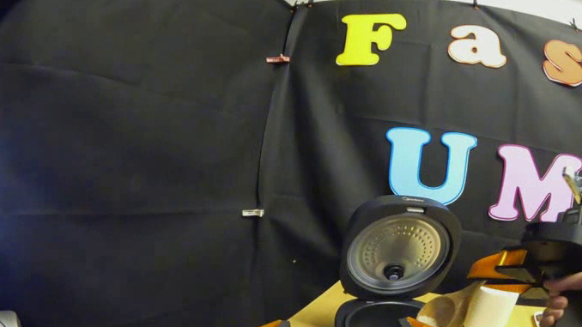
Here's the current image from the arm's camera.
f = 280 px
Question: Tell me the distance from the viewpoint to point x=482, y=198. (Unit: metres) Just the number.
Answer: 0.810

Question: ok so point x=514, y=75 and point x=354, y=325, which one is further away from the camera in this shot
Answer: point x=514, y=75

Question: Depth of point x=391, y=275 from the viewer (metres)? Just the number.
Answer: 0.496

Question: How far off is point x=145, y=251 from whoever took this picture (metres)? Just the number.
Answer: 0.732

